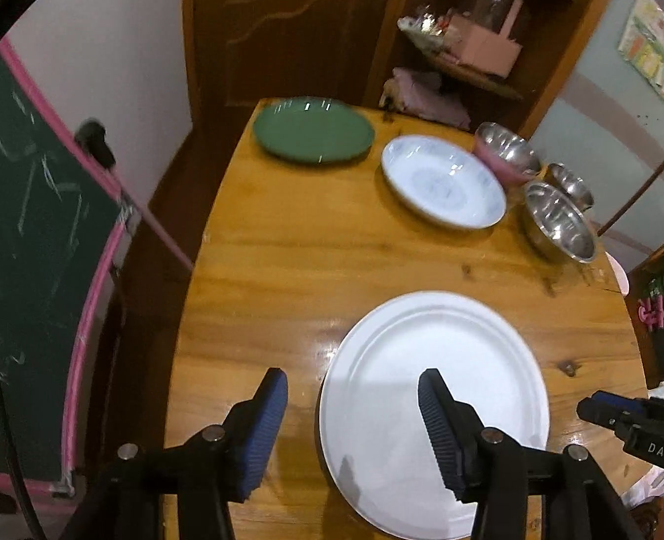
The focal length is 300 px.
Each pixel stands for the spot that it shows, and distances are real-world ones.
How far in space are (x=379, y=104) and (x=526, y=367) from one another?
4.585ft

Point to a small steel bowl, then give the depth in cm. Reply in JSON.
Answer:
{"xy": [569, 182], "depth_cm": 43.2}

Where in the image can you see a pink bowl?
[505, 155]

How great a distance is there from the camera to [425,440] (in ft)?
0.722

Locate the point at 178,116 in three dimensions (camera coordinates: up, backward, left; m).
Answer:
(0.741, -1.183, 0.730)

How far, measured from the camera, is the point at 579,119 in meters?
0.636

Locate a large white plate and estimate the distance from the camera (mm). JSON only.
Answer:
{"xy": [391, 405], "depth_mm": 233}

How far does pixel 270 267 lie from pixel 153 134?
112.0 centimetres

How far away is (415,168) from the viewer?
1.319ft

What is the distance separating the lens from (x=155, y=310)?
0.926m

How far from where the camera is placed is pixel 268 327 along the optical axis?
26.3cm

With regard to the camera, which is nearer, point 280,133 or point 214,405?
point 214,405

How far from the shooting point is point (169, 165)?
120.9 cm

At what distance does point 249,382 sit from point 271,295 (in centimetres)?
8.4

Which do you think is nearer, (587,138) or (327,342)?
(327,342)

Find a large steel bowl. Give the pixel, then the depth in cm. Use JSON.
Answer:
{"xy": [559, 224], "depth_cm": 39.0}

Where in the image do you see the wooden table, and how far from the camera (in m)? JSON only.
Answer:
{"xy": [277, 271], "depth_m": 0.294}

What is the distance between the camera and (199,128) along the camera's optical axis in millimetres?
1414

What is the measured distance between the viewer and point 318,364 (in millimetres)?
250

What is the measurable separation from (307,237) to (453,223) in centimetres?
16.4

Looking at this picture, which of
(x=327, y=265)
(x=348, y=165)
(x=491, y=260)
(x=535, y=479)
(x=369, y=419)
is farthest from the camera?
(x=348, y=165)

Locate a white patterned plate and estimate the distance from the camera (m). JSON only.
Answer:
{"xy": [443, 182], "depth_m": 0.399}

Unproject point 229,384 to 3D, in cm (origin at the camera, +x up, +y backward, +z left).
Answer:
(-9.3, -23.1, 8.6)
